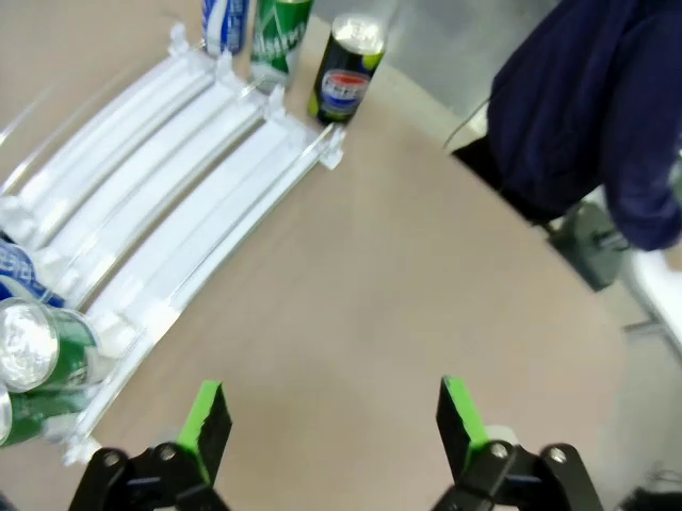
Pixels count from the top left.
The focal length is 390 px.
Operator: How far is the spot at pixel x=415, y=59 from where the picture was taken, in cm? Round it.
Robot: 166 cm
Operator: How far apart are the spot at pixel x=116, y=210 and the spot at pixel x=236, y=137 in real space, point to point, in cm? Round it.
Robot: 13 cm
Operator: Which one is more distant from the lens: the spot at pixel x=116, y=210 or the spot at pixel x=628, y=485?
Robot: the spot at pixel x=628, y=485
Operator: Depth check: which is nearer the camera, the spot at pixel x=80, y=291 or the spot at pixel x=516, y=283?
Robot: the spot at pixel x=80, y=291
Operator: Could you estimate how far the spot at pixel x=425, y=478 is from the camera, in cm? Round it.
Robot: 33 cm
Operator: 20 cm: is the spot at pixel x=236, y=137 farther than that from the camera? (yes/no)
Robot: yes
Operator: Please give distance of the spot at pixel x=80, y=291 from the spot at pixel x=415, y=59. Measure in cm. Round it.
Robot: 180 cm
